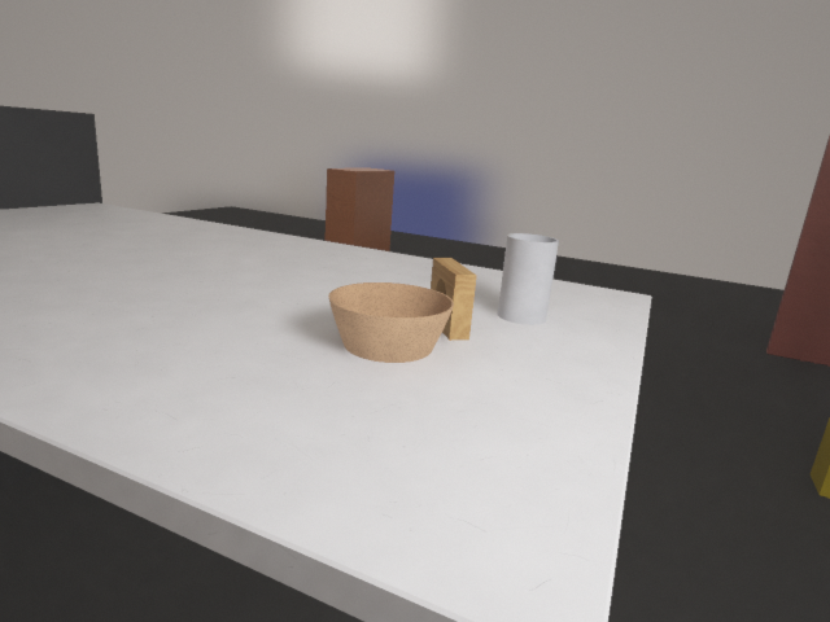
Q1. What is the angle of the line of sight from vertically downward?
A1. Roughly 73°.

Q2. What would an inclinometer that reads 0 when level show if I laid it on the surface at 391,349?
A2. Roughly 70°.

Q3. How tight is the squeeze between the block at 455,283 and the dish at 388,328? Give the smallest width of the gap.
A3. Roughly 0.8 cm.

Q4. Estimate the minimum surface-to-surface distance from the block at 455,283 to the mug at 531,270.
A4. Roughly 7.4 cm.

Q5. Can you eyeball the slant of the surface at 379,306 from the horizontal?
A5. Roughly 71°.

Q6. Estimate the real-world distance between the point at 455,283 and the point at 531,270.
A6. Roughly 12.9 cm.

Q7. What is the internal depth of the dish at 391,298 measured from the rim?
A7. Roughly 5.2 cm.

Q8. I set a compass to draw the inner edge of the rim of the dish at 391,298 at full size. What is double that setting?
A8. Roughly 13.0 cm.

